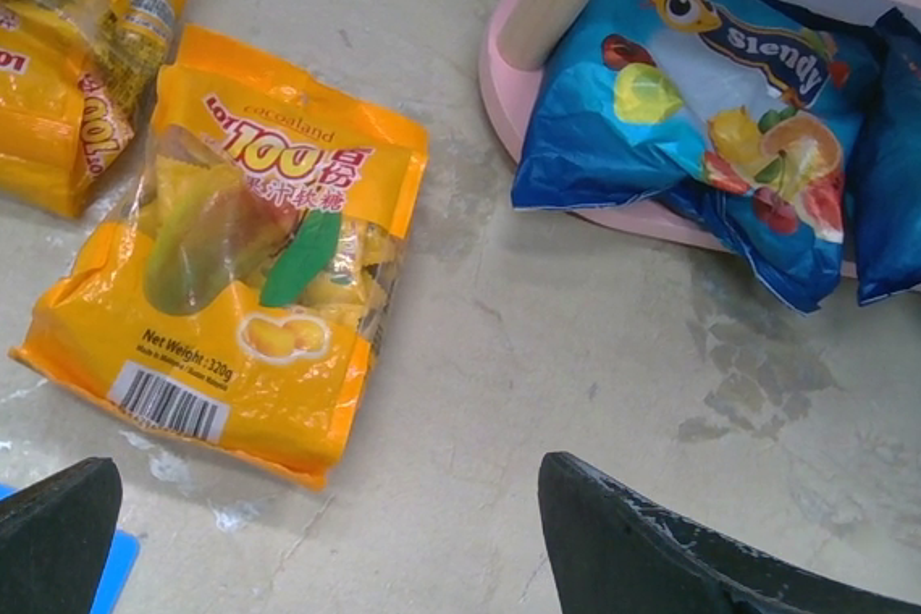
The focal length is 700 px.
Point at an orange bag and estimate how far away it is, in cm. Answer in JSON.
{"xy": [206, 328], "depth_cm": 26.4}
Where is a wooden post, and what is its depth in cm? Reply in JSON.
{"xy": [548, 18], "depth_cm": 34.0}
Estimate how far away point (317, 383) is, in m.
0.264
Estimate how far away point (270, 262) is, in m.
0.278
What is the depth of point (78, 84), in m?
0.318
